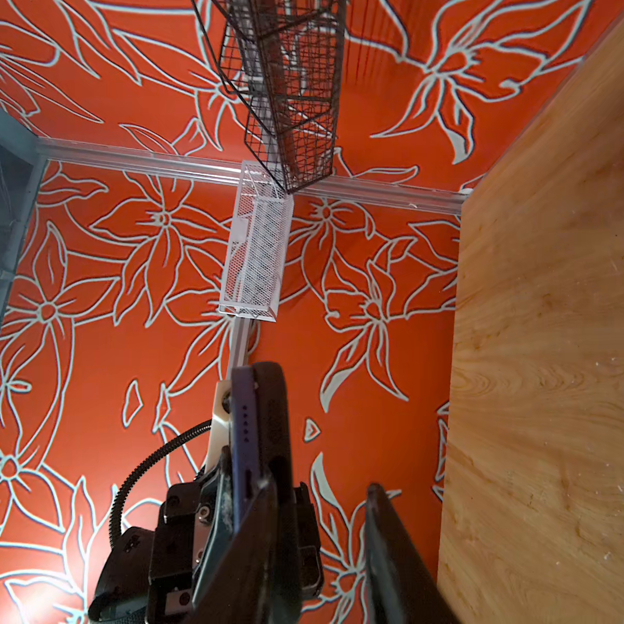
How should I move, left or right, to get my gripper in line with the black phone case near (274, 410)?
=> left
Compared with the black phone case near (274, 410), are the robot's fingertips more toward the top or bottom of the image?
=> bottom
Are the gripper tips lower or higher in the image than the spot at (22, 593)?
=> higher
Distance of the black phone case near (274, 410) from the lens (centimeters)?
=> 11.4 cm
